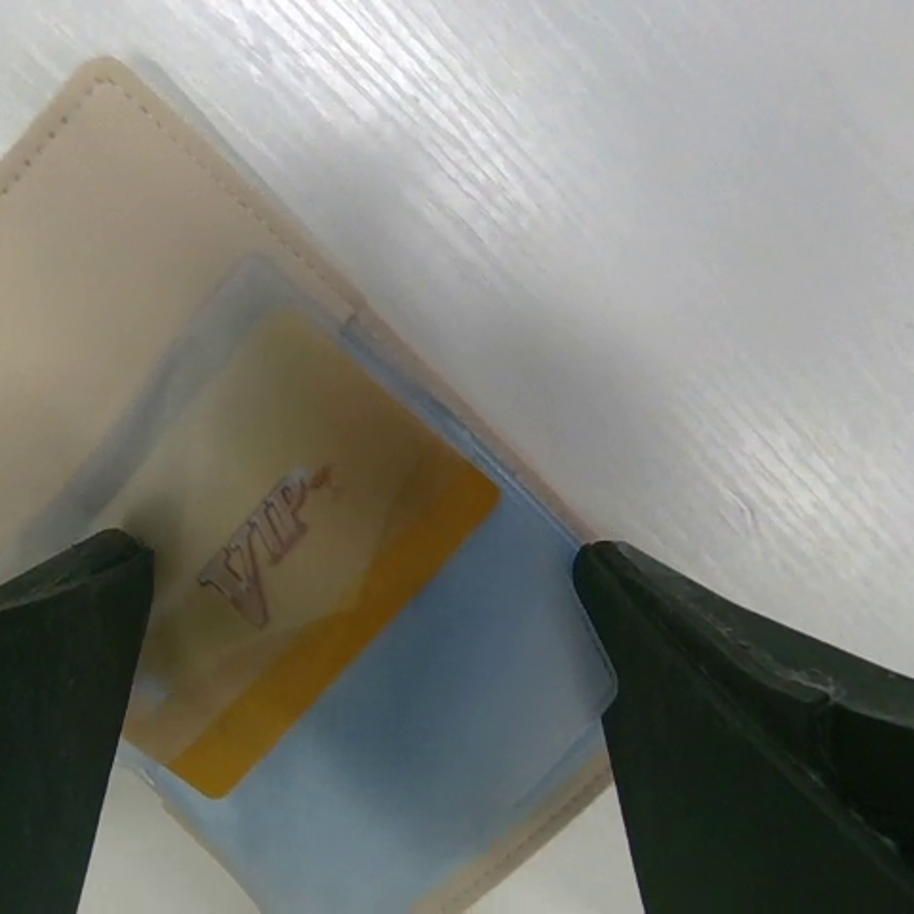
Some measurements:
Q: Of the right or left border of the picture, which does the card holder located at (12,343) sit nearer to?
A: left
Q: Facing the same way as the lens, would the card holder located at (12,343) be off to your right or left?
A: left
